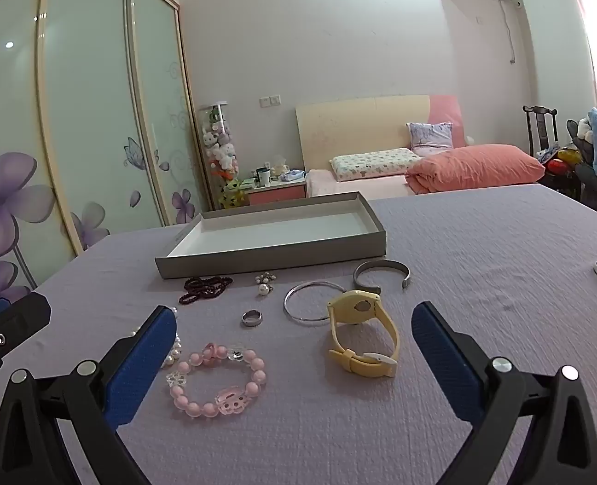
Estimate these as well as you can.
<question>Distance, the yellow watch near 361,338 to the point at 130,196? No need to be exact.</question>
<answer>59 inches</answer>
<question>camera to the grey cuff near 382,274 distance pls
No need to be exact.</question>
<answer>13 inches</answer>
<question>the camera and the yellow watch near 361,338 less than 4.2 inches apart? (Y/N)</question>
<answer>N</answer>
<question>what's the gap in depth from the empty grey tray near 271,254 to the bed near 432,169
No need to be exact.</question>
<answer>34 inches</answer>
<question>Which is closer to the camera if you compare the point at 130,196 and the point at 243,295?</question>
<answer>the point at 243,295</answer>
